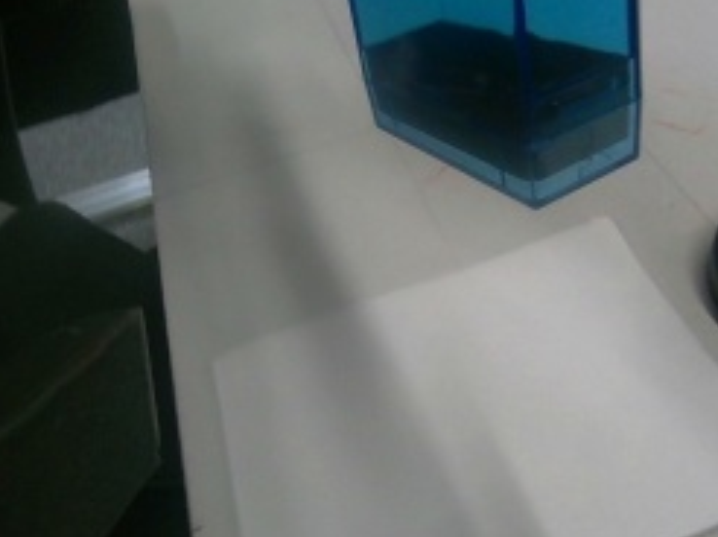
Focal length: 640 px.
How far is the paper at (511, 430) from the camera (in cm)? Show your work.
True size ≈ 15.1 cm
Edges: (240, 526), (711, 360)
Size in the image = √((711 − 240)² + (526 − 360)²) = 499 px
Depth = focal length × true size ÷ size in the image = 640 × 15.1 ÷ 499 = 19.4 cm
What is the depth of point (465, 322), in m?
0.216
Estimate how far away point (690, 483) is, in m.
0.175
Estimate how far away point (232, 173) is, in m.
0.276
